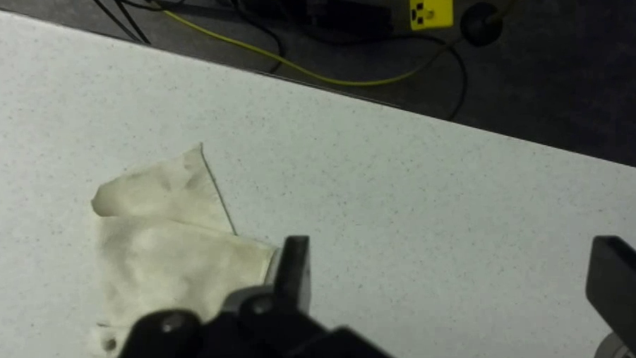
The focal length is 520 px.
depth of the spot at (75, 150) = 48.2 cm
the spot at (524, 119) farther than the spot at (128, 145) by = 92.5 cm
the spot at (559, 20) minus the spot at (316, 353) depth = 129.8 cm
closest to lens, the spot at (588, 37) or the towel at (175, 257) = The towel at (175, 257)
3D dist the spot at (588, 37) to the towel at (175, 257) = 134.5 cm
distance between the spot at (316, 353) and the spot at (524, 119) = 144.8 cm
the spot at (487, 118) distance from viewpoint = 140.7 cm
